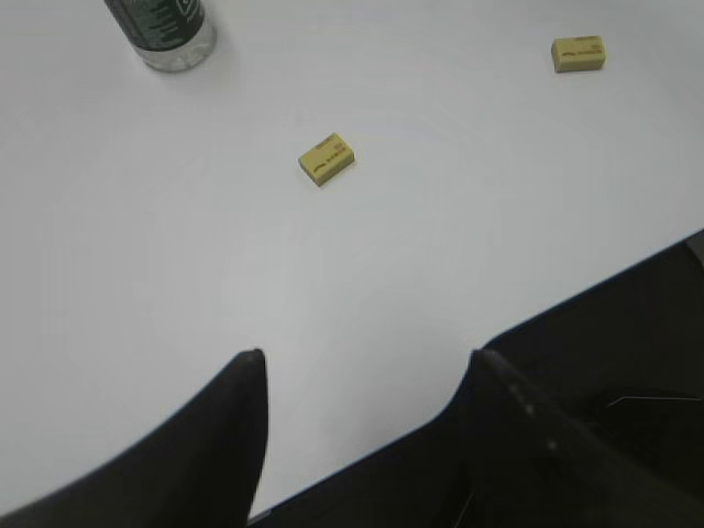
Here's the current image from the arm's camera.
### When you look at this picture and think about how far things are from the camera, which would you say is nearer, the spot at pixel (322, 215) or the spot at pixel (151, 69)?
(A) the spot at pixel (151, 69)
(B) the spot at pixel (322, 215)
(B) the spot at pixel (322, 215)

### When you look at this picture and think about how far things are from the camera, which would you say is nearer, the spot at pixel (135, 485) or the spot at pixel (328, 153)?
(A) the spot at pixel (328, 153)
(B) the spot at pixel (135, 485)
(B) the spot at pixel (135, 485)

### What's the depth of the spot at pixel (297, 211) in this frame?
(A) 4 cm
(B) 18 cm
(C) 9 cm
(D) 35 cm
(D) 35 cm

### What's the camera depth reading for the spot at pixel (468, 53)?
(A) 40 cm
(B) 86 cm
(A) 40 cm

